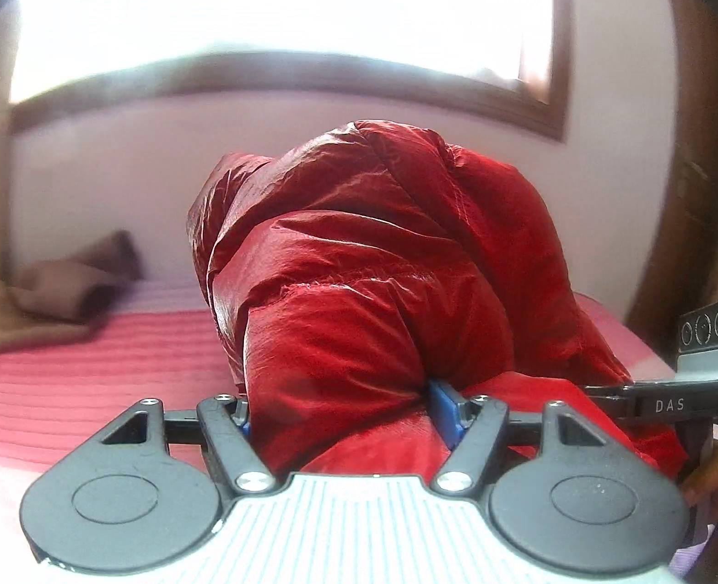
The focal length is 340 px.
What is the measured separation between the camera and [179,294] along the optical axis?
1.669ft

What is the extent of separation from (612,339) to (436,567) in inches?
27.47

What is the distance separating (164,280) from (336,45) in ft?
1.637

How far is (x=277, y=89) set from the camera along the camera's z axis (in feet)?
1.496

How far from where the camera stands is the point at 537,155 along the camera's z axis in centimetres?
57.3

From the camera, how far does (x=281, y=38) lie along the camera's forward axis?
1.441 ft

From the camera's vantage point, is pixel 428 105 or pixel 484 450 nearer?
pixel 484 450

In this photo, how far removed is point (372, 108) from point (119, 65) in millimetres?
448

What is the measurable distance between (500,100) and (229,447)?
65.9 centimetres

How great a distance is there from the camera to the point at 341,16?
460 millimetres

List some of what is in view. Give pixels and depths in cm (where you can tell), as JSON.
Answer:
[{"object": "shiny red puffer jacket", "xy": [383, 251]}, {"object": "brown blanket", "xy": [62, 293], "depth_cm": 36.9}, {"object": "bright window", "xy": [268, 31]}]

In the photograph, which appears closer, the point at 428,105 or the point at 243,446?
the point at 243,446

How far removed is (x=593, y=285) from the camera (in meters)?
0.741

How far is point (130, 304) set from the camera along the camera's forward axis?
1.520ft

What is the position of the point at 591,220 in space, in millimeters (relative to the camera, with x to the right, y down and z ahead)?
(544, -172, 656)

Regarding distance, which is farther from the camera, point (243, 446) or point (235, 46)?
point (235, 46)

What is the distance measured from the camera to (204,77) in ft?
1.376

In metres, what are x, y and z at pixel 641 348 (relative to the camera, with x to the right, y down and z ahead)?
(0.573, 0.107, 0.510)
